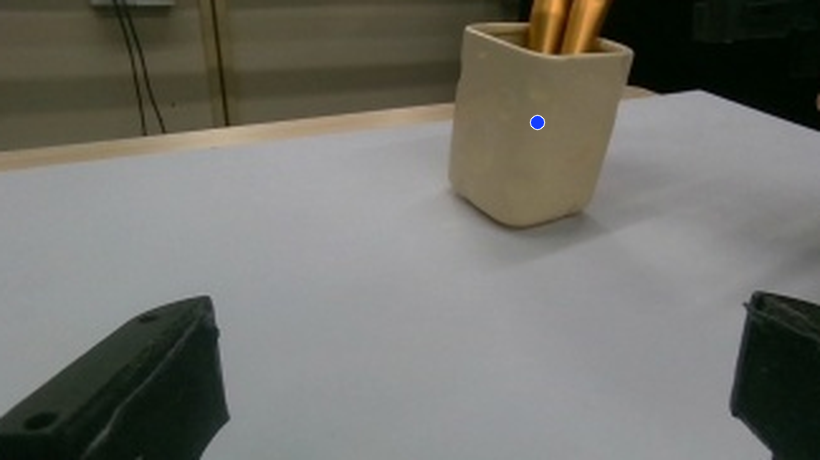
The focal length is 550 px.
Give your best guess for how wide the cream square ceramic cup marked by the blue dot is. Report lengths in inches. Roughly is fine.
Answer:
About 4 inches.
